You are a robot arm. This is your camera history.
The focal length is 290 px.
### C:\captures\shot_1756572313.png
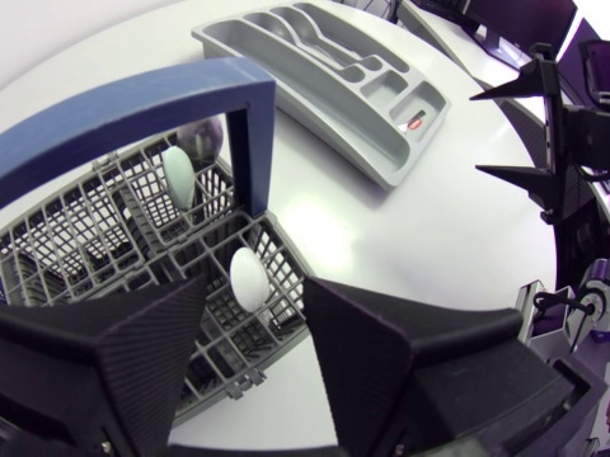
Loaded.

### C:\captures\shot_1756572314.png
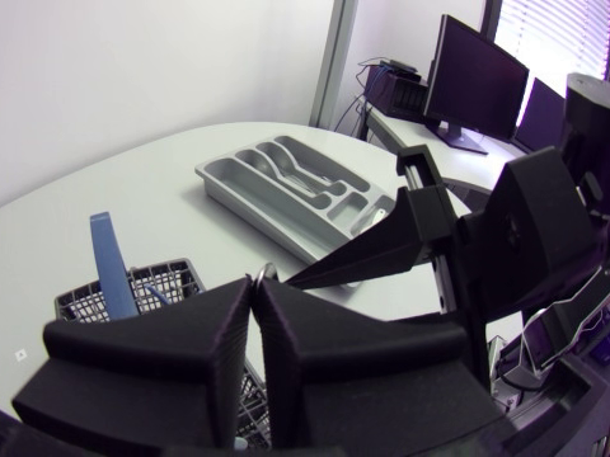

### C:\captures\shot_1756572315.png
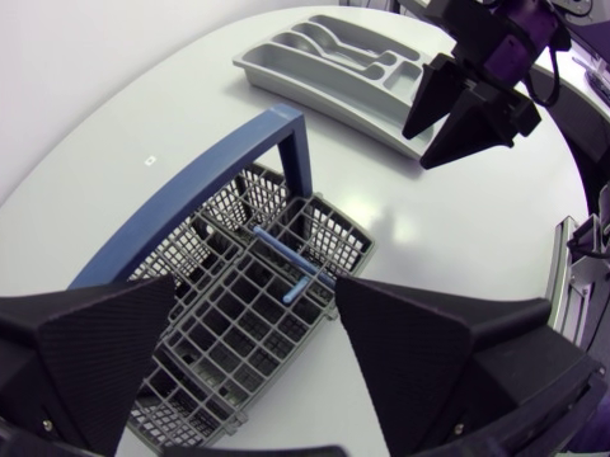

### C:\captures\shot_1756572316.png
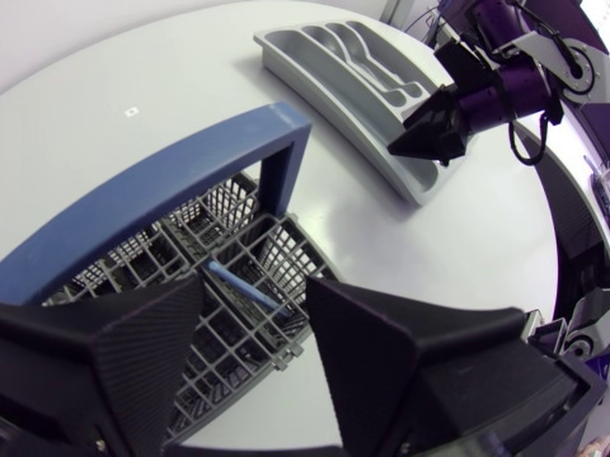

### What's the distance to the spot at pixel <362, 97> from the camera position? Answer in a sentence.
From where the picture was taken, the spot at pixel <362, 97> is about 40.4 cm away.

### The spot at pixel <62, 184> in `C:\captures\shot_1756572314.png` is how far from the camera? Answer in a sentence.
The spot at pixel <62, 184> in `C:\captures\shot_1756572314.png` has a depth from the camera of 45.1 cm.

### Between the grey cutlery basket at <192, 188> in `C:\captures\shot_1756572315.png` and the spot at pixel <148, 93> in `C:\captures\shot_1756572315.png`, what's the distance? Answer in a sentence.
The Euclidean distance from the grey cutlery basket at <192, 188> in `C:\captures\shot_1756572315.png` to the spot at pixel <148, 93> in `C:\captures\shot_1756572315.png` measures 52.4 cm.

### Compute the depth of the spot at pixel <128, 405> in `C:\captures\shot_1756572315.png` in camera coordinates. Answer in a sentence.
The camera sees the spot at pixel <128, 405> in `C:\captures\shot_1756572315.png` at a depth of 5.8 cm.

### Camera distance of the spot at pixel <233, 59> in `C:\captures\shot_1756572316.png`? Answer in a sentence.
The range from the camera to the spot at pixel <233, 59> in `C:\captures\shot_1756572316.png` is 41.7 cm.

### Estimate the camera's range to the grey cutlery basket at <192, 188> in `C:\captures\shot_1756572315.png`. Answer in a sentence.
The depth of the grey cutlery basket at <192, 188> in `C:\captures\shot_1756572315.png` is 10.8 cm.

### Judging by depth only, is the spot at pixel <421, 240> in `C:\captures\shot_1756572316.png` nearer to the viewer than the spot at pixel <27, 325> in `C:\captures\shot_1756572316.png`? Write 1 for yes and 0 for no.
0

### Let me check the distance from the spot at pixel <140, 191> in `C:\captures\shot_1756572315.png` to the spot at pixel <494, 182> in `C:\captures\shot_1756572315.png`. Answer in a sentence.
The spot at pixel <140, 191> in `C:\captures\shot_1756572315.png` and the spot at pixel <494, 182> in `C:\captures\shot_1756572315.png` are 54.4 cm apart.

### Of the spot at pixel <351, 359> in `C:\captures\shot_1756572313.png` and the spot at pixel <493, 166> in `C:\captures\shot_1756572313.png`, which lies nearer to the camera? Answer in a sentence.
The spot at pixel <351, 359> in `C:\captures\shot_1756572313.png` and the spot at pixel <493, 166> in `C:\captures\shot_1756572313.png` differ in depth, and the closer of them is the spot at pixel <351, 359> in `C:\captures\shot_1756572313.png`.

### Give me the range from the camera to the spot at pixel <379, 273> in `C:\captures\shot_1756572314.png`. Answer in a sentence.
The depth of the spot at pixel <379, 273> in `C:\captures\shot_1756572314.png` is 14.8 cm.

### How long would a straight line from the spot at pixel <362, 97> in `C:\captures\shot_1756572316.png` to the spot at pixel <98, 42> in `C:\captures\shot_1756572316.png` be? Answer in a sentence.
From the spot at pixel <362, 97> in `C:\captures\shot_1756572316.png` to the spot at pixel <98, 42> in `C:\captures\shot_1756572316.png` it is 53.0 cm.

